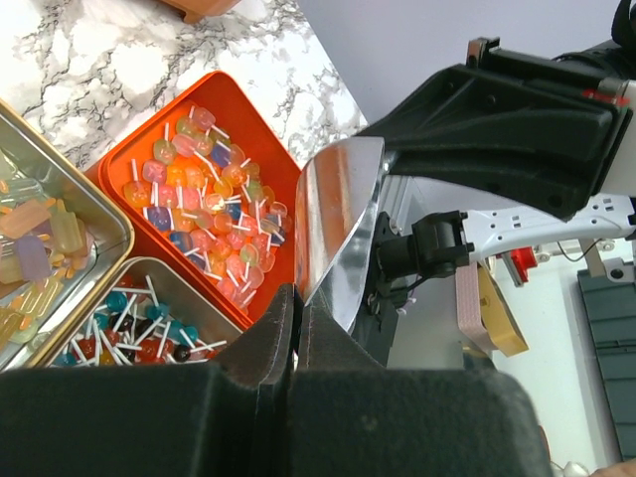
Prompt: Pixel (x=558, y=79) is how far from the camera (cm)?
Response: 19.4

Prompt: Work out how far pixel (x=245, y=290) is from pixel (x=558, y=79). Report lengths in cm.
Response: 29.6

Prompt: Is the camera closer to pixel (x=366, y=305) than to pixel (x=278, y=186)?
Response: Nope

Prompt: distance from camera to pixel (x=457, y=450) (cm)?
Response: 2.9

